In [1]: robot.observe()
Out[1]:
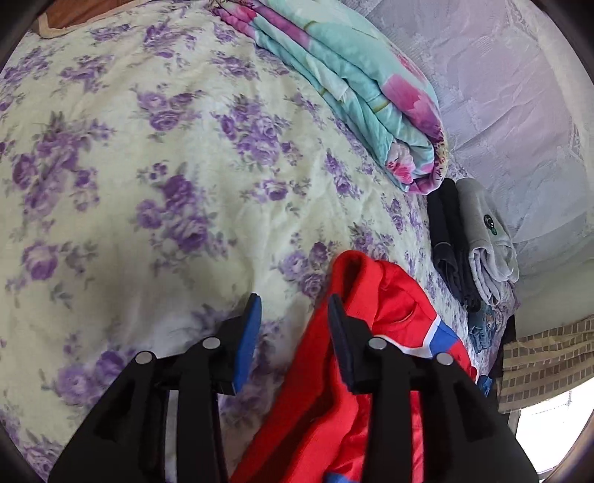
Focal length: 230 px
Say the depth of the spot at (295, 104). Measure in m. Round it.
About 0.20 m.
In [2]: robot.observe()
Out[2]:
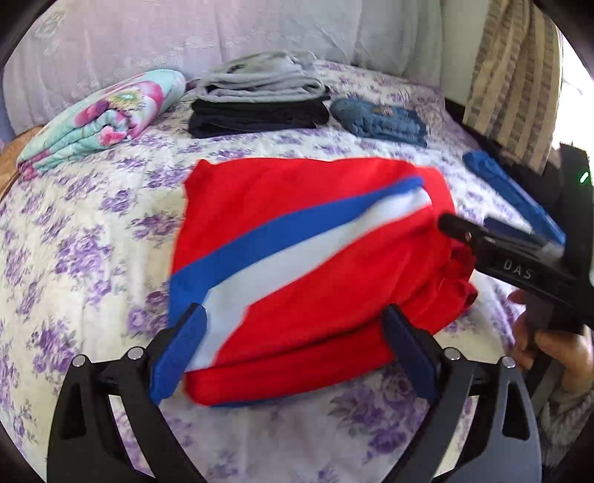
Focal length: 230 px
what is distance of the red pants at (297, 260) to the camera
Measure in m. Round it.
That's 0.13 m.
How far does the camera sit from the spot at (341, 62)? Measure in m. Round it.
I'd estimate 0.61 m.
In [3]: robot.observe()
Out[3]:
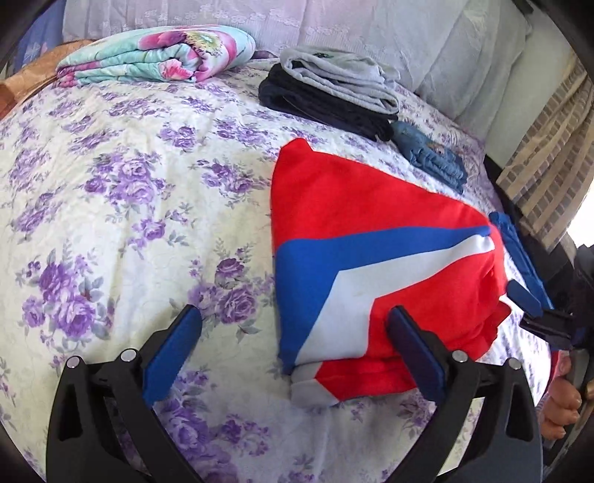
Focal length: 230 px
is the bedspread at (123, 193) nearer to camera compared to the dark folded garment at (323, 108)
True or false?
True.
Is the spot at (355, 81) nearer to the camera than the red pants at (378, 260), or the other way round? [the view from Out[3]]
The red pants at (378, 260) is closer to the camera.
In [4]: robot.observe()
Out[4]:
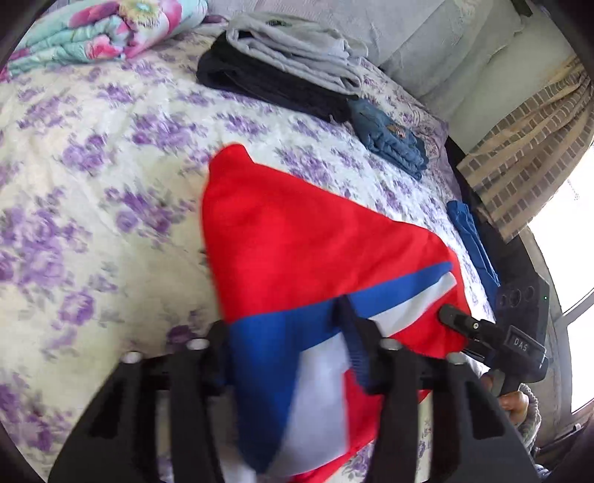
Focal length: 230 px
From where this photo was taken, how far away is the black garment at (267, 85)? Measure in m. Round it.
I'd estimate 0.28 m.
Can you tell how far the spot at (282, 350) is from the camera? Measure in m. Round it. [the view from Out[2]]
About 0.10 m.
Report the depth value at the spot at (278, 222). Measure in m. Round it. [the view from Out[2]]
Roughly 0.14 m.
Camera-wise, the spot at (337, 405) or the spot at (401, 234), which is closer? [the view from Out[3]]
The spot at (337, 405).
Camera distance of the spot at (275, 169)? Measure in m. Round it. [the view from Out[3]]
Depth: 0.18 m.
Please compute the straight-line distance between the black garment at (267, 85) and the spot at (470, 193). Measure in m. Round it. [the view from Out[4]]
About 0.78 m, straight-line.
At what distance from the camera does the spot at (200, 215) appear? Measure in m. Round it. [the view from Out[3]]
The depth is 0.14 m.
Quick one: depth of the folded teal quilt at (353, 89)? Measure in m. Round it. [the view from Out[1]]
0.24 m.
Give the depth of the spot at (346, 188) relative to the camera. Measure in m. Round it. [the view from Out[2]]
Roughly 0.16 m.
